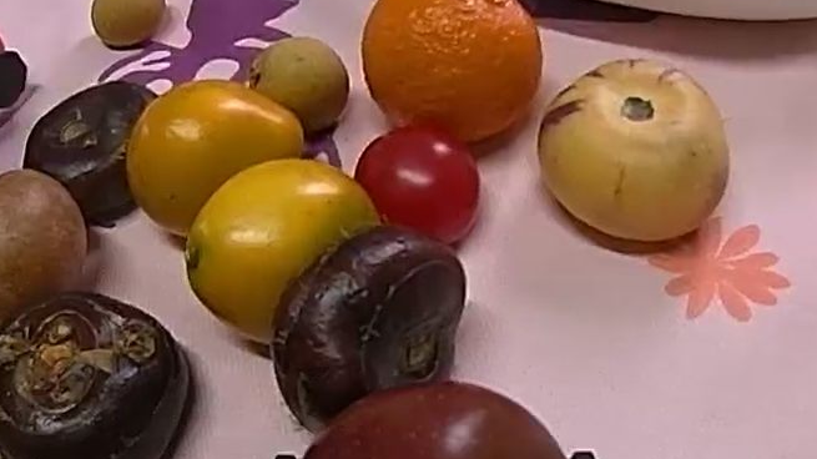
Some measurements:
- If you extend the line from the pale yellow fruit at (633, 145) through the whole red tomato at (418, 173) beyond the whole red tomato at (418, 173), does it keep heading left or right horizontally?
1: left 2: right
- 1
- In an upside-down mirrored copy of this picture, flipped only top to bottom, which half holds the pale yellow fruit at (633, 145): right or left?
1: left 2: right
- 2
